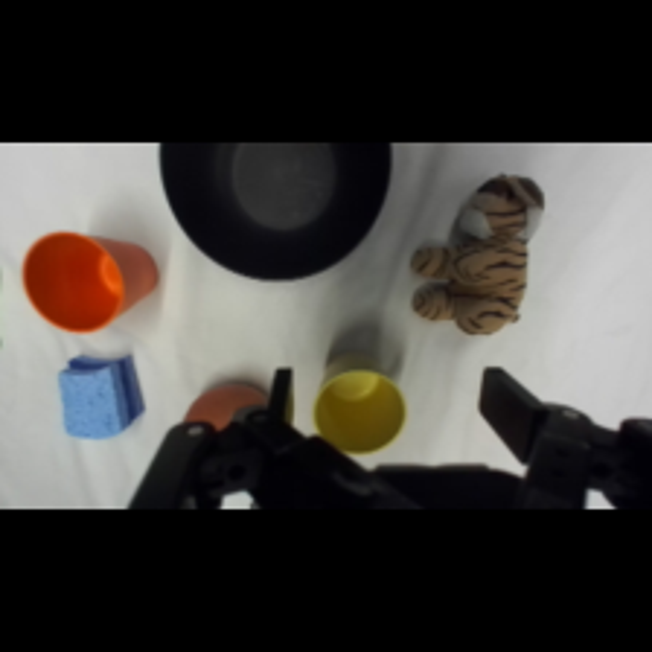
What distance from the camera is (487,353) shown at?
0.364 m

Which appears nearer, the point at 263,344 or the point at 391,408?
the point at 391,408

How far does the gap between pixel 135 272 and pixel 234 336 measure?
0.110 m

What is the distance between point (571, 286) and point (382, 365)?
20.0 centimetres

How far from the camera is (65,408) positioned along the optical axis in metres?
0.348

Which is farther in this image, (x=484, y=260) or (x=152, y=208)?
(x=152, y=208)

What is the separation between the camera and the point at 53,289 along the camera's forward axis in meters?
0.299

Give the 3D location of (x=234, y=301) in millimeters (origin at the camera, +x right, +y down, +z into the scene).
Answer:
(-94, -30, 356)

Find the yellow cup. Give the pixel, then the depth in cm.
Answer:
(359, 408), 35.9 cm

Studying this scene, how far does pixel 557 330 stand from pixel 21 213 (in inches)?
21.23

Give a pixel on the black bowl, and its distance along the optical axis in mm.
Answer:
(277, 205), 328 mm

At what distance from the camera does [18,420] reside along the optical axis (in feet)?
1.303

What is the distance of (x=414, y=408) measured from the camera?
0.381 meters

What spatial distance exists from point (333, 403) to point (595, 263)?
0.948 feet

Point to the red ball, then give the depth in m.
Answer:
(225, 406), 0.327 m

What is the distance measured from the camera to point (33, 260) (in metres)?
0.273

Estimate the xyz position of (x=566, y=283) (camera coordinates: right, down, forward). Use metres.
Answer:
(0.234, -0.046, 0.345)

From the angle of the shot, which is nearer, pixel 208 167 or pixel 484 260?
pixel 484 260

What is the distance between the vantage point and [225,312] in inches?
14.15

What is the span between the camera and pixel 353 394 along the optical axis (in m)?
0.371
